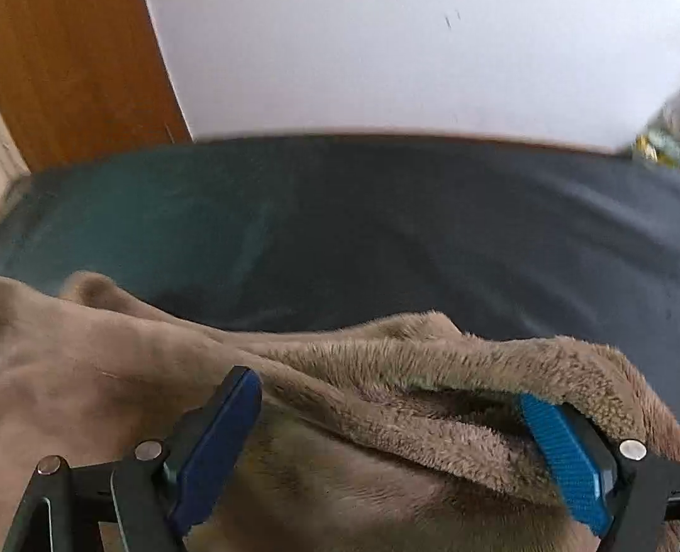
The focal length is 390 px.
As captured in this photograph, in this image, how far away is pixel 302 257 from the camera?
0.815ft

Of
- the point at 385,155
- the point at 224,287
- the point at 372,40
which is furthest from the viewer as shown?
the point at 372,40

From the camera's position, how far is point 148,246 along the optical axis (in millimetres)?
284

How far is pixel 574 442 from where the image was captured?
0.228ft

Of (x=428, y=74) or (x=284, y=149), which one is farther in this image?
(x=428, y=74)

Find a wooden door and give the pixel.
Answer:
[64, 11]

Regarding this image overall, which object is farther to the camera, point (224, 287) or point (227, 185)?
point (227, 185)

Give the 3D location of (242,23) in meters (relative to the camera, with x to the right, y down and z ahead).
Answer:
(-0.375, -0.878, 1.132)

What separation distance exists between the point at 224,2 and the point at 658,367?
1488 millimetres

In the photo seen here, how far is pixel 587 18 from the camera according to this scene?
0.84 m

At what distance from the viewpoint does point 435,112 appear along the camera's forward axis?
127.5cm

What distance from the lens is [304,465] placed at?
12.1cm

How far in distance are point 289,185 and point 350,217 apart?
6.9cm

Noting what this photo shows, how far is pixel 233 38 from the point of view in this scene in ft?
3.89

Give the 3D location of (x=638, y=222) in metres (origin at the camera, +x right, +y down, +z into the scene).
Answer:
(0.213, -0.037, 0.217)

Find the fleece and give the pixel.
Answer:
[322,513]

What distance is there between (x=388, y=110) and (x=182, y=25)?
86.9 cm

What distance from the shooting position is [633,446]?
61mm

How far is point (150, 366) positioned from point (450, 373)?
0.11 meters

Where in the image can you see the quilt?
(552, 371)
